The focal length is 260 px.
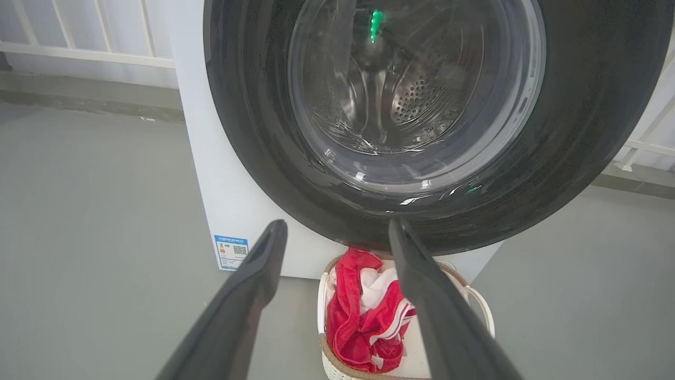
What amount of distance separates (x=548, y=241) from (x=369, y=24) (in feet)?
3.365

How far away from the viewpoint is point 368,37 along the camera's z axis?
13.85 inches

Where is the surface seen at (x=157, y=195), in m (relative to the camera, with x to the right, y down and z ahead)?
(-0.615, -0.024, 0.852)

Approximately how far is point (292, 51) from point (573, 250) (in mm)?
1144

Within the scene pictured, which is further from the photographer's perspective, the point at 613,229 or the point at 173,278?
the point at 613,229

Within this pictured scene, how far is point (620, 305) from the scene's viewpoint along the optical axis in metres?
0.731

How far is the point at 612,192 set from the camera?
1.350m

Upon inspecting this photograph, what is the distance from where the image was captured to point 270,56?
0.342 meters

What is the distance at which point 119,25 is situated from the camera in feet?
3.393

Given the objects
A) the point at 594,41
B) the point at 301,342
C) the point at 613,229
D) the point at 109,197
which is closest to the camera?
the point at 594,41

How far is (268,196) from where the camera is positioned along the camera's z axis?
455 mm

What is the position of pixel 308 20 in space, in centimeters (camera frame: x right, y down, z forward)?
(-4.1, -24.2, 33.5)

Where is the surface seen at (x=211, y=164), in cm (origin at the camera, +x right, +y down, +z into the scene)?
(-23.2, -6.8, 46.3)

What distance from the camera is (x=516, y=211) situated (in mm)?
391

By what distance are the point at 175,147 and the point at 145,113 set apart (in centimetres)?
27.2

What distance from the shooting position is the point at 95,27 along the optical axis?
1.031 metres

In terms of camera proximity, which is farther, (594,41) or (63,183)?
(63,183)

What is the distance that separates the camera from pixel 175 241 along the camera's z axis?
2.364ft

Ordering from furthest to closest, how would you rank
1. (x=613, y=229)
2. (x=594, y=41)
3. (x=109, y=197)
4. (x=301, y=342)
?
(x=613, y=229), (x=109, y=197), (x=301, y=342), (x=594, y=41)

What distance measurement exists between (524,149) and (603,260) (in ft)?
2.975

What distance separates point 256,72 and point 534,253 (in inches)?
39.93

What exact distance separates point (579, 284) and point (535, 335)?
1.050 ft

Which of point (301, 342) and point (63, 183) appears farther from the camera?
point (63, 183)
